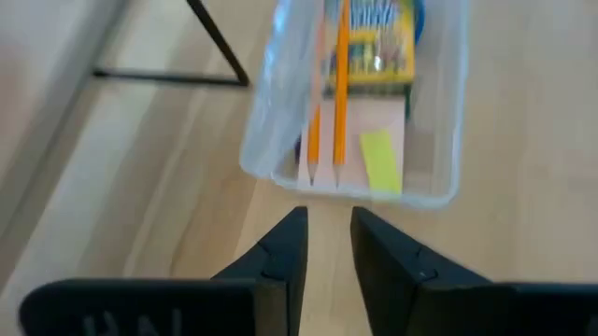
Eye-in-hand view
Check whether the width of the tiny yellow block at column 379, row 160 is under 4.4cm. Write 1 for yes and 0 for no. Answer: 1
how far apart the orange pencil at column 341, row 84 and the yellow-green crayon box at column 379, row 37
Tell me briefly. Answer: Around 4.6cm.
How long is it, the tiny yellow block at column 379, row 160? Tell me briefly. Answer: 4.8cm or so.
